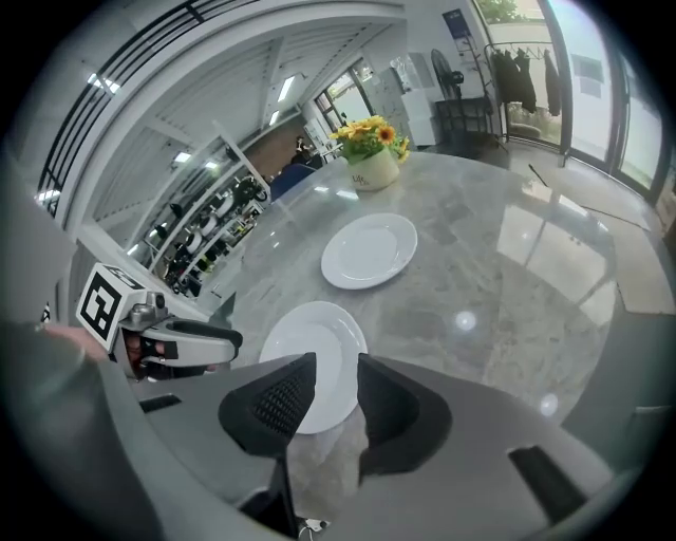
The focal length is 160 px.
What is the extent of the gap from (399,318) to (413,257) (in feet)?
0.28

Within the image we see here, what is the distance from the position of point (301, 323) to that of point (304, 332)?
0.01 m

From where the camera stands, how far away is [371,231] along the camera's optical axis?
263mm

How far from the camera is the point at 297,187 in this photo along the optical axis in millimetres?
806

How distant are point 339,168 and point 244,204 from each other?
1.48 metres

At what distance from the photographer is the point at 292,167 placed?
1.06 m

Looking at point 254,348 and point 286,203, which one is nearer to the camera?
point 254,348

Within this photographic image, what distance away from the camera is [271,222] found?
24.06 inches

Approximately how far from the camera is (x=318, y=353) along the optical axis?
0.571 feet

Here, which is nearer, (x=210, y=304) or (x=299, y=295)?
(x=299, y=295)

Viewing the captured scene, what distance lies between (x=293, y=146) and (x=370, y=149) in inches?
203.65

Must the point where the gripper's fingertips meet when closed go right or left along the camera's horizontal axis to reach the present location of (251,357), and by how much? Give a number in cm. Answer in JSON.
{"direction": "left", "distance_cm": 13.7}

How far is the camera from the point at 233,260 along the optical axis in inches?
80.06

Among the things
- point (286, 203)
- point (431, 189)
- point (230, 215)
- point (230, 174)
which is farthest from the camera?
point (230, 215)

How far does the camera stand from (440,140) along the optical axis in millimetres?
2099

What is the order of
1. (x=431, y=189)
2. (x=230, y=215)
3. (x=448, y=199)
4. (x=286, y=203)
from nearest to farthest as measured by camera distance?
(x=448, y=199) < (x=431, y=189) < (x=286, y=203) < (x=230, y=215)

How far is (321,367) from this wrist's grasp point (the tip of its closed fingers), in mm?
78

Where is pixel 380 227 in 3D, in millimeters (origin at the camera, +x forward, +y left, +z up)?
(256, -70, 75)

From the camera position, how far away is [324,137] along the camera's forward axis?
157.73 inches

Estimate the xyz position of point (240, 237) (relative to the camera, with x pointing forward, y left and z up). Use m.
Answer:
(2.309, 1.612, 0.573)

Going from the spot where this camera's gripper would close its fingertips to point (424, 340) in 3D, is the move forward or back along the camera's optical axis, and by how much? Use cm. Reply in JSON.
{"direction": "forward", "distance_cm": 2.7}

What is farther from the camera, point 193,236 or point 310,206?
point 193,236

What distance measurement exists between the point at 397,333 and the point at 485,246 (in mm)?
151

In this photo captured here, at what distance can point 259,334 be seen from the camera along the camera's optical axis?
0.816ft

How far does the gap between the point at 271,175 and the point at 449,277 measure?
537.7cm

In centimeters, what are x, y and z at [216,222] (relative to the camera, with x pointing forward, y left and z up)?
(157.0, 147.5, 59.8)

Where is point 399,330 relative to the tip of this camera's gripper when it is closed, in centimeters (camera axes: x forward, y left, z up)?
(4.5, -6.9, -0.7)
